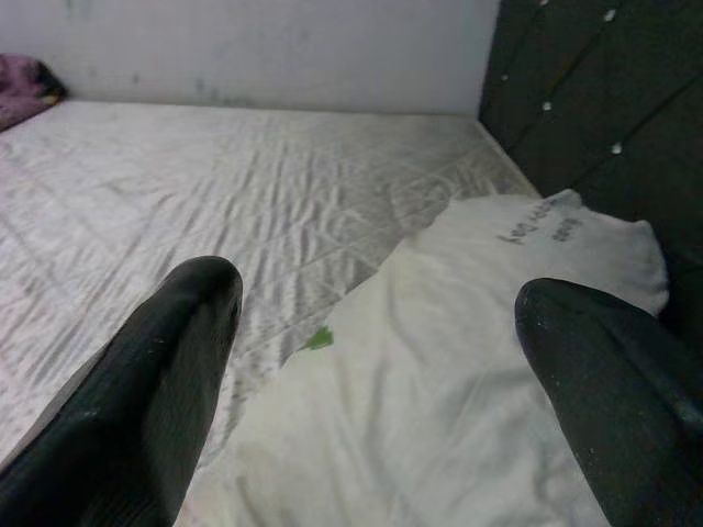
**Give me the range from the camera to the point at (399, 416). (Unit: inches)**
13.3 inches

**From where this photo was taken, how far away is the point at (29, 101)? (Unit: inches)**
47.5 inches

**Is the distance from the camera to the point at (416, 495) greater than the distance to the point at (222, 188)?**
no

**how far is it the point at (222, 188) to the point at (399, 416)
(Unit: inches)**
28.4 inches

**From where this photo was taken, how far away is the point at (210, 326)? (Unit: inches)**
3.3 inches

